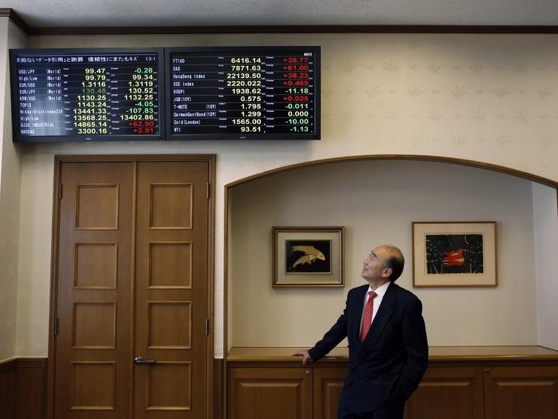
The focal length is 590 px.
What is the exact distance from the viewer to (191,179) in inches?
162

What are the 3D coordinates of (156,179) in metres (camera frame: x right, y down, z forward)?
(-0.85, -0.21, 4.12)

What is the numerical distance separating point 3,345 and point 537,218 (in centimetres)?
395

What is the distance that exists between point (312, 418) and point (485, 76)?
2650 mm

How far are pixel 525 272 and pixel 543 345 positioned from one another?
0.56 meters

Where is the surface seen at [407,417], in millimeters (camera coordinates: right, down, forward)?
(871, 1402, 4005)

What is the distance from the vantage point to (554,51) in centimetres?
421

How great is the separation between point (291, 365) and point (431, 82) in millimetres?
2190

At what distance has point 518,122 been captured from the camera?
417 centimetres

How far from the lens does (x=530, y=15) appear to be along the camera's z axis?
403 centimetres

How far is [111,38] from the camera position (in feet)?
13.8

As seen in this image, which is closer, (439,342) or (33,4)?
(33,4)

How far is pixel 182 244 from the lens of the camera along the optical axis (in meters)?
4.08

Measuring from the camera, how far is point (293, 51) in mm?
3993

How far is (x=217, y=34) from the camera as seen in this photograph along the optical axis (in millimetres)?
4205

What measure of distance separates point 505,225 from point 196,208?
95.0 inches

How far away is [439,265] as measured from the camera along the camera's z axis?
15.0 feet

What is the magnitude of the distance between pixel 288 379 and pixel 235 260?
3.34ft

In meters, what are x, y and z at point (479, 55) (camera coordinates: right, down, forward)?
(1.42, -1.08, 4.20)
